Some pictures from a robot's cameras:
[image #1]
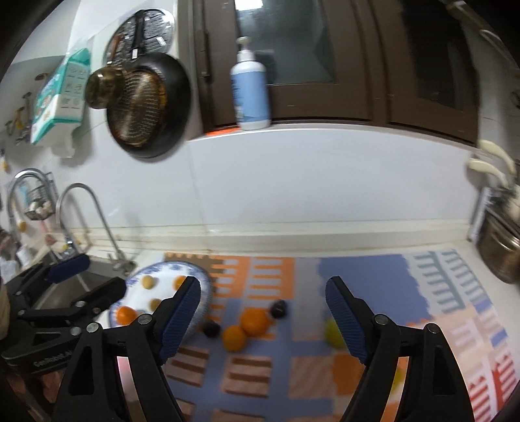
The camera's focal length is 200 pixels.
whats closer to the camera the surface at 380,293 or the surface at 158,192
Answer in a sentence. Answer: The surface at 380,293 is nearer.
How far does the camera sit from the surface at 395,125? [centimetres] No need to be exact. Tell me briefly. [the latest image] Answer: About 33 cm.
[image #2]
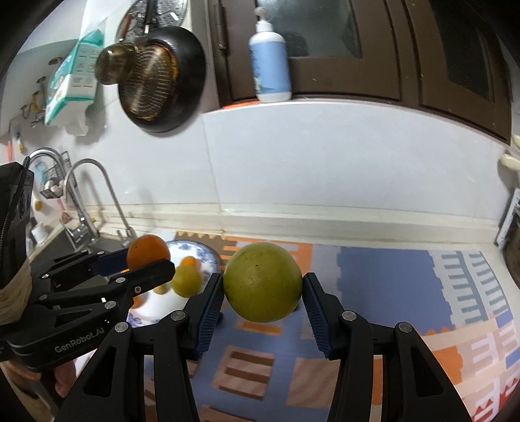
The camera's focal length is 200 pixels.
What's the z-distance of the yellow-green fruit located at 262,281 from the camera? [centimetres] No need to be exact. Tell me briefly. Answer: Around 10 cm.
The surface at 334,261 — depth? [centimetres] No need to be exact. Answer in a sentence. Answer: I'd say 32 cm.
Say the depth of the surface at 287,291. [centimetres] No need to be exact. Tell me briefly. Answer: Maybe 10 cm.
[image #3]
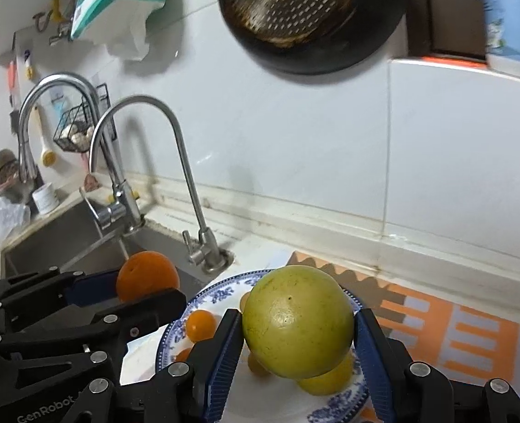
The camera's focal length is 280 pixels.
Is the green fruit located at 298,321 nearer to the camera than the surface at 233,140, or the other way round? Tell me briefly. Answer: The green fruit located at 298,321, it seems.
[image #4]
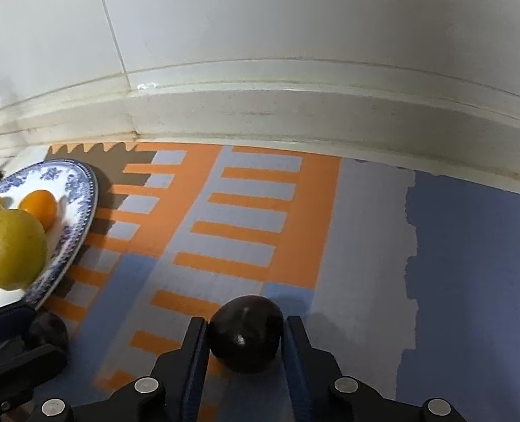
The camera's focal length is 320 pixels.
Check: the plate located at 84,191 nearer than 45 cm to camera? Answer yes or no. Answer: Yes.
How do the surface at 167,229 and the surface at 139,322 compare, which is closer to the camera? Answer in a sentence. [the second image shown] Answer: That would be the surface at 139,322.
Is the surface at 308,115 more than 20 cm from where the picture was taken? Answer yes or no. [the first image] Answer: Yes.
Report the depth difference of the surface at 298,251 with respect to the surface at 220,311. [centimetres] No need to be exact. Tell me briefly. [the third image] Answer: Roughly 7 cm.
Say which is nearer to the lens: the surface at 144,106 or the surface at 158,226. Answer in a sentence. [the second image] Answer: The closer one is the surface at 144,106.
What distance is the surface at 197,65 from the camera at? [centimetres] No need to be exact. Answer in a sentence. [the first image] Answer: The camera is 30 cm from the surface at 197,65.
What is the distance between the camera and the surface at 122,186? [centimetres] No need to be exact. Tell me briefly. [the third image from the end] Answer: 46 cm.
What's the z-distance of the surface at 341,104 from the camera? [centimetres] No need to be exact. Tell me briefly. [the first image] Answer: 33 cm, roughly.
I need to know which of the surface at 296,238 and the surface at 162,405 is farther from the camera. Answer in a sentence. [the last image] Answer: The farther one is the surface at 296,238.
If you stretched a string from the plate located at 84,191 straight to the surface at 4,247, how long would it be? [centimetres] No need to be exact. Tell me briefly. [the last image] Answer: Around 8 cm, point to point.
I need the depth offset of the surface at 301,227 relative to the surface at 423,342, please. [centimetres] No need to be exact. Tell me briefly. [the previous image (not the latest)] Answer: 16 cm farther.
